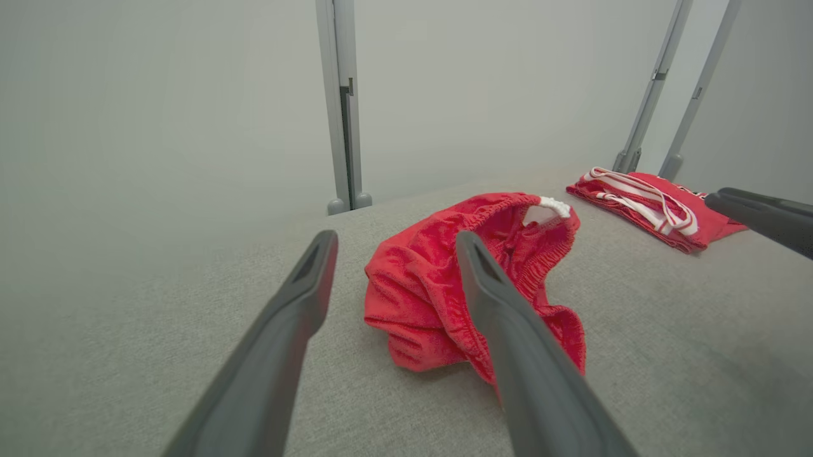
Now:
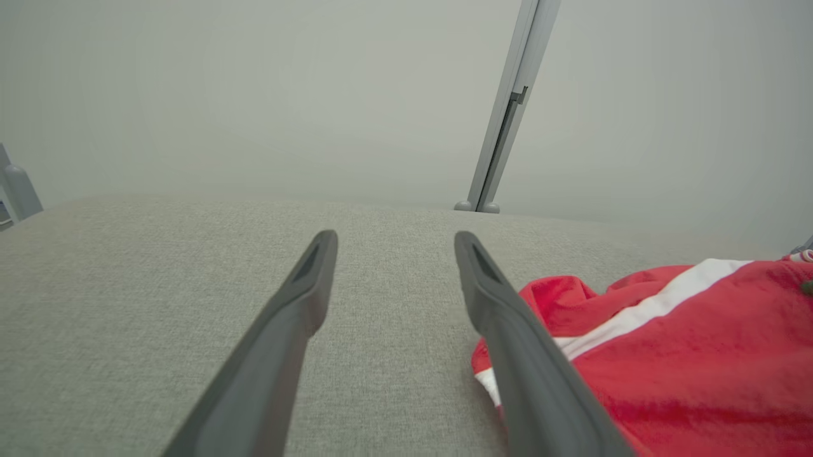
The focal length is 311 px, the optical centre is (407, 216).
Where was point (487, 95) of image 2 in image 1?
[316, 94]
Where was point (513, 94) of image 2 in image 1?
[342, 87]
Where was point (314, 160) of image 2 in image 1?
[152, 209]
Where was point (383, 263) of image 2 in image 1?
[206, 316]
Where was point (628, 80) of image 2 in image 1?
[443, 50]
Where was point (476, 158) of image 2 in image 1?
[330, 157]
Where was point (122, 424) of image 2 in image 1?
out of view
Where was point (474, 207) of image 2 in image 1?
[347, 203]
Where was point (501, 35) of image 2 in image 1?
[306, 33]
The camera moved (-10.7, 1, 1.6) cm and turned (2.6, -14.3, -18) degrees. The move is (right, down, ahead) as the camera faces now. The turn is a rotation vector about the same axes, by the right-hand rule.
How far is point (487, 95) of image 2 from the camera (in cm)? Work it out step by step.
Same point in image 1: (316, 94)
Lens distortion: small
With the camera's turn undone = (316, 94) rotated by (-2.6, 14.3, 18) degrees = (433, 103)
Shift in x = 433 − 487 = -54 px
Pixels from centre = 433 − 407 = 26 px
Depth = (focal length × move right − pixels from centre × move ahead) / shift = (311 × (-10.7) − 26 × 1.6) / (-54) = (-3327.7 − 41.6) / (-54) = -3369.3 / (-54) = 62.4 cm
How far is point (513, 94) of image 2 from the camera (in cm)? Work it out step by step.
Same point in image 1: (342, 87)
Lens distortion: small
With the camera's turn undone = (342, 87) rotated by (-2.6, 14.3, 18) degrees = (459, 102)
Shift in x = 459 − 513 = -54 px
Pixels from centre = 459 − 407 = 52 px
Depth = (focal length × move right − pixels from centre × move ahead) / shift = (311 × (-10.7) − 52 × 1.6) / (-54) = (-3327.7 − 83.2) / (-54) = -3410.9 / (-54) = 63.2 cm
